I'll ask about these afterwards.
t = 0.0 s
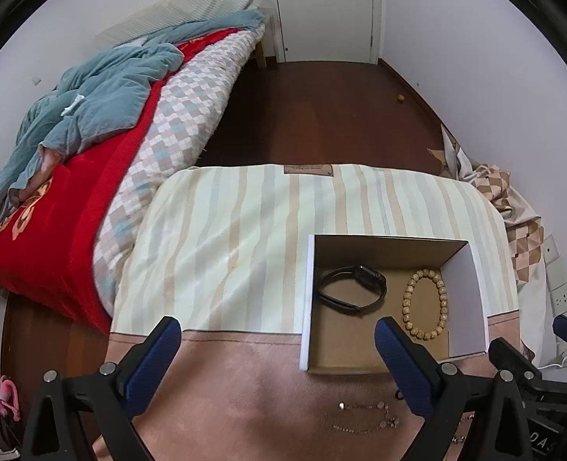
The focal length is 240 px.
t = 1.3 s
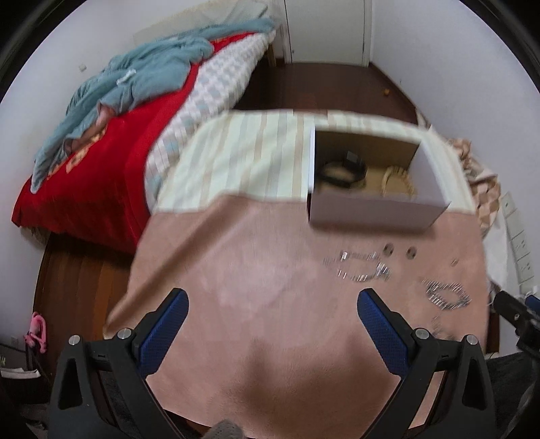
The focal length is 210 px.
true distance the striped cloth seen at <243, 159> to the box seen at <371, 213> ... 22 centimetres
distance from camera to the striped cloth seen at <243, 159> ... 34 centimetres
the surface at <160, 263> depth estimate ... 25 centimetres
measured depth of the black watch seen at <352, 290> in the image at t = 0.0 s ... 25 centimetres
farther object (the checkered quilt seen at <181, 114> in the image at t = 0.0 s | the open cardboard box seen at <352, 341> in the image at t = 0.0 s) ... the checkered quilt
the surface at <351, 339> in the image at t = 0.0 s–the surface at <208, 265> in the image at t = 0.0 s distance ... 19 centimetres
